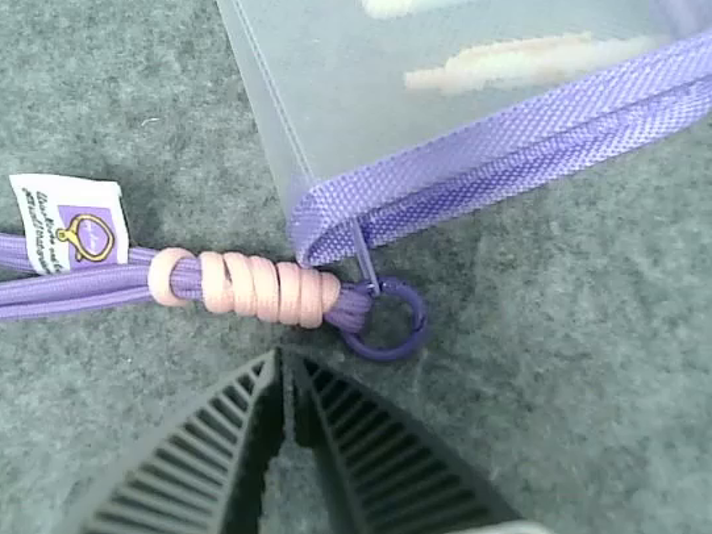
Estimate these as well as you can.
Prompt: Compare the depth of the spot at pixel (112, 528) and the spot at pixel (154, 7); which is closer to the camera?
[A] the spot at pixel (112, 528) [B] the spot at pixel (154, 7)
Response: A

Prompt: How much farther from the viewer is the spot at pixel (337, 263) than the spot at pixel (204, 464)?
[A] 71 millimeters [B] 42 millimeters
Response: A

Prompt: Estimate the real-world distance between the spot at pixel (204, 464) and the spot at pixel (569, 104).
[A] 115 millimeters [B] 162 millimeters
Response: A

Prompt: What is the true 3D distance from the spot at pixel (446, 54) to the spot at pixel (112, 528)?
[A] 158 millimeters [B] 234 millimeters
Response: A

Prompt: What's the range from the camera to the spot at pixel (446, 54)?
[A] 184 millimeters [B] 268 millimeters [C] 390 millimeters
Response: A

